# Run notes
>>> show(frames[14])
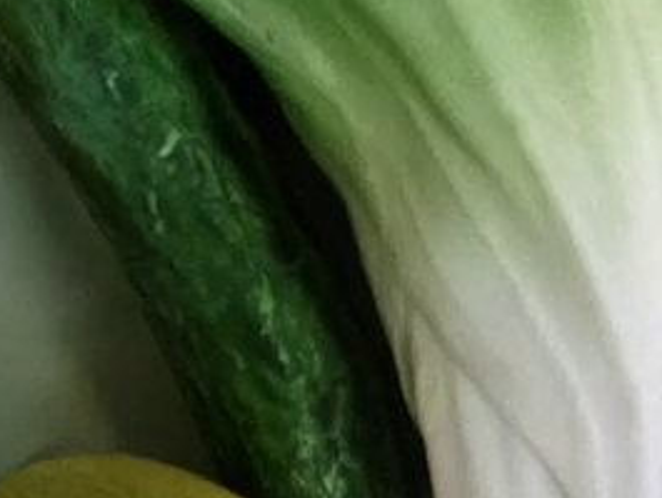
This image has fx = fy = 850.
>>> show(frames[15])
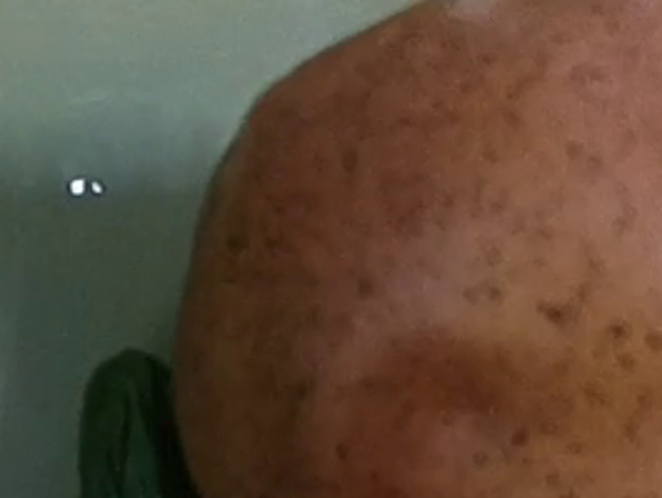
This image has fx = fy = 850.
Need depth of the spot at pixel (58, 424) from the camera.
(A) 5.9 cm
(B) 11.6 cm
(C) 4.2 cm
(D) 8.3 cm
(D)
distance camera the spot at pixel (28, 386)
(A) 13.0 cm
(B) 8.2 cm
(B)
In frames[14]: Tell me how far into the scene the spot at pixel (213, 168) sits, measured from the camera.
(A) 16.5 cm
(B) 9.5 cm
(B)
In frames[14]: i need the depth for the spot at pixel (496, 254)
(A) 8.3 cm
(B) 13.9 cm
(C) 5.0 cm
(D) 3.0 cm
(A)
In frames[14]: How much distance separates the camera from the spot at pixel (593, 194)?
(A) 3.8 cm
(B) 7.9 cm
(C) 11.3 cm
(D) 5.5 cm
(B)
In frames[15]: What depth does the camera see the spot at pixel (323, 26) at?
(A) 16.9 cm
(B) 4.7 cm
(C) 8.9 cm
(C)
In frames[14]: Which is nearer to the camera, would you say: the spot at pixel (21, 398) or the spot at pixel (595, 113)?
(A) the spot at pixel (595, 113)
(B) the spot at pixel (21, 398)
(A)
